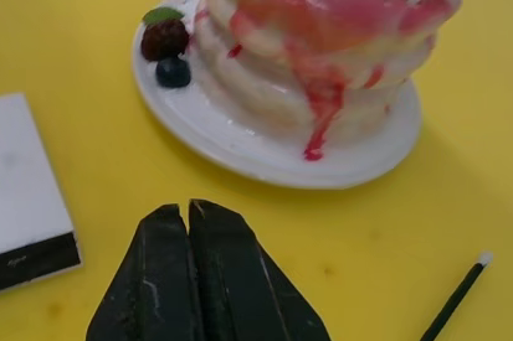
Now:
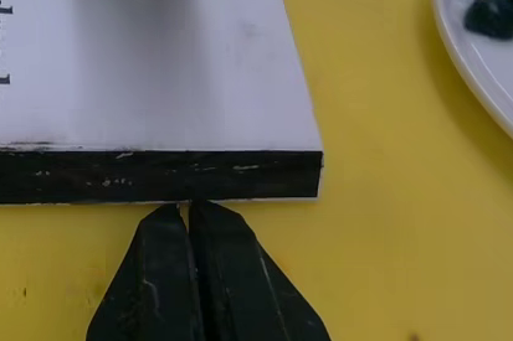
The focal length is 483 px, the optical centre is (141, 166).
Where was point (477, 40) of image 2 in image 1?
[166, 92]
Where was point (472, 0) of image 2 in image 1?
[156, 65]
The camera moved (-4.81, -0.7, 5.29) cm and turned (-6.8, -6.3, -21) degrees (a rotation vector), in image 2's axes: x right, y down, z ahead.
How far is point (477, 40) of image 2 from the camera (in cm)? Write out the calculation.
Same point in image 1: (166, 92)
Lens distortion: too large to triangulate
Depth ~ 12.8 cm
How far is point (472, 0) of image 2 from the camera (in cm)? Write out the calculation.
Same point in image 1: (156, 65)
Lens distortion: too large to triangulate
Depth ~ 13.4 cm
